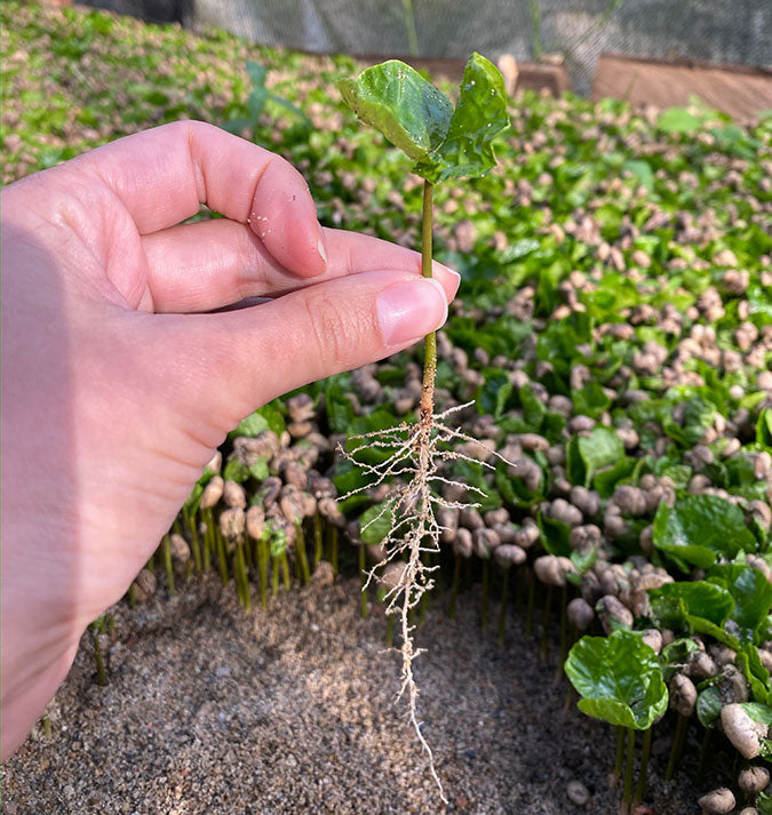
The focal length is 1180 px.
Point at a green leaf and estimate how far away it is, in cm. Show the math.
Pixel: (470, 126)
Edge pixels: (446, 180), (495, 66)
Size in the image = sqrt((495 - 446)^2 + (180 - 66)^2) = 124 px
Real size: about 3.1 cm
Distance from the camera = focal length * real size / size in the image = 1180 * 3.1 / 124 = 29.5 cm
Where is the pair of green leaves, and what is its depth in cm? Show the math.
Pixel: (434, 117)
Edge pixels: (337, 85), (495, 135)
Size in the image = sqrt((495 - 337)^2 + (135 - 85)^2) = 166 px
Real size: about 4.2 cm
Distance from the camera = focal length * real size / size in the image = 1180 * 4.2 / 166 = 29.9 cm
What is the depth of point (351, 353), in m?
0.29
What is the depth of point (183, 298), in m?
0.34
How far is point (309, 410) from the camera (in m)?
0.42
